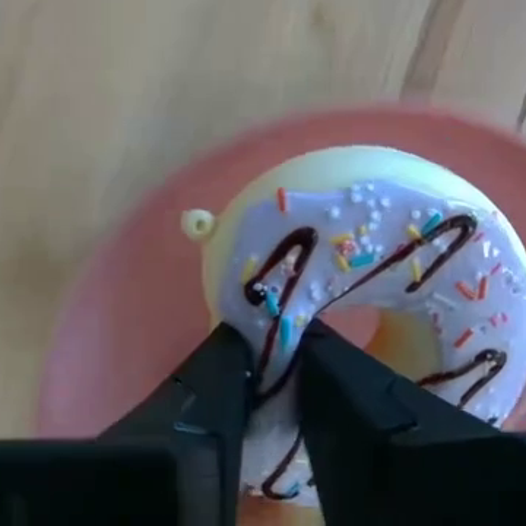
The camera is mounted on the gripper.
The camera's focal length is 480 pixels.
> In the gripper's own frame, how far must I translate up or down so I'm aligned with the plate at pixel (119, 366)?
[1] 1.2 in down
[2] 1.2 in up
[1] 1.2 in down
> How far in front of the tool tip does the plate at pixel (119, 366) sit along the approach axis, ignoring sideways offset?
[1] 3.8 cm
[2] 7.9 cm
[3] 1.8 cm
[1] 3.8 cm
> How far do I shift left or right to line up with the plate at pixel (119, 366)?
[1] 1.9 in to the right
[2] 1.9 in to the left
[2] 1.9 in to the left
